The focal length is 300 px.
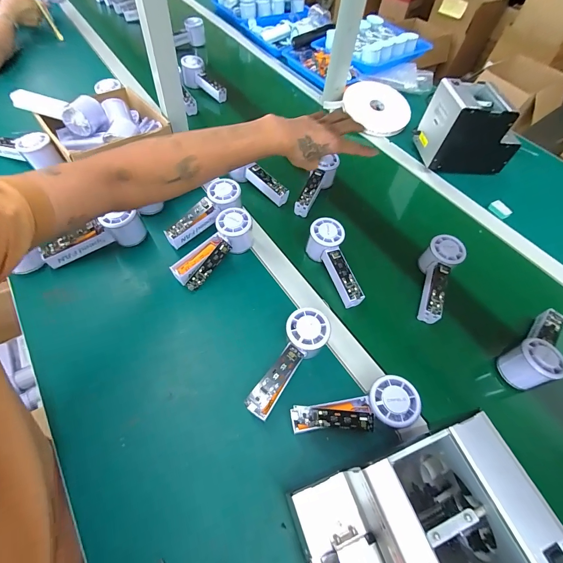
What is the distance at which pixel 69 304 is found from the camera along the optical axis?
0.46 m

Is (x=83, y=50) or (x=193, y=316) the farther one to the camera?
(x=83, y=50)

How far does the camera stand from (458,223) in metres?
0.65

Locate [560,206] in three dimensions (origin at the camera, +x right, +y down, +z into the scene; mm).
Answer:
(715, -192, 774)

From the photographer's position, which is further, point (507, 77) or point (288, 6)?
point (507, 77)

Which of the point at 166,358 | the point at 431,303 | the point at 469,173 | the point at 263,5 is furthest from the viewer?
the point at 263,5

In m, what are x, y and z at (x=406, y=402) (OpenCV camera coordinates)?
(0.142, 0.138, 0.344)

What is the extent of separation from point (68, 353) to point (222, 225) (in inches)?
11.23

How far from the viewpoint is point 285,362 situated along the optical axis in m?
0.38

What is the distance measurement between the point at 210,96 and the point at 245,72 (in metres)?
0.63

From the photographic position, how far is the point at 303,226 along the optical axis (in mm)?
594

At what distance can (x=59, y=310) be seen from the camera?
1.477ft

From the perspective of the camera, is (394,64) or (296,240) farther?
(394,64)

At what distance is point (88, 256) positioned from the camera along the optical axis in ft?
1.61

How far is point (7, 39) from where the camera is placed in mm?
907

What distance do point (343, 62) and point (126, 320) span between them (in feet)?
2.58

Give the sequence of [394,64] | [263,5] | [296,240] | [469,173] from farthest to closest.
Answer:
1. [263,5]
2. [394,64]
3. [469,173]
4. [296,240]

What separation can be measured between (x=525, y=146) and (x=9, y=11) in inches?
60.09

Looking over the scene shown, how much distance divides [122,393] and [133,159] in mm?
292

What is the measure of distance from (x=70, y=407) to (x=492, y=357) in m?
0.61

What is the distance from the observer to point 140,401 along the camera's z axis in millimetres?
383

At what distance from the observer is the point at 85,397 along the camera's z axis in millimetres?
390

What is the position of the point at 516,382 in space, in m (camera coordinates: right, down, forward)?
(0.338, 0.145, 0.434)
